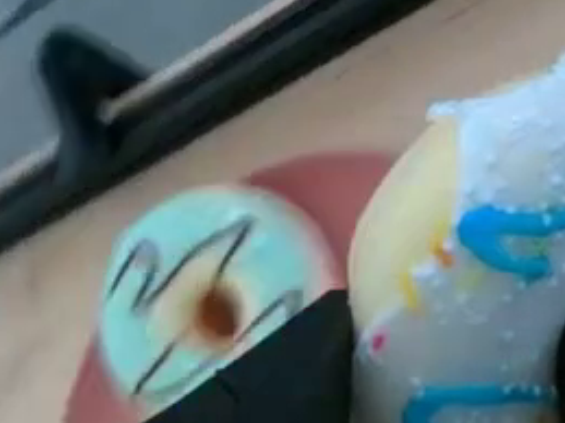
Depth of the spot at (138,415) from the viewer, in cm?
About 23.9 cm.

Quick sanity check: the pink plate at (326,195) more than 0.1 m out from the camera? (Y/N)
Y.

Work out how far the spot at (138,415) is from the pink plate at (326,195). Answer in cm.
About 9.3 cm.

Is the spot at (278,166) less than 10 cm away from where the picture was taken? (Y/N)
N.

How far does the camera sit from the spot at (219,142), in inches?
About 12.1 in.

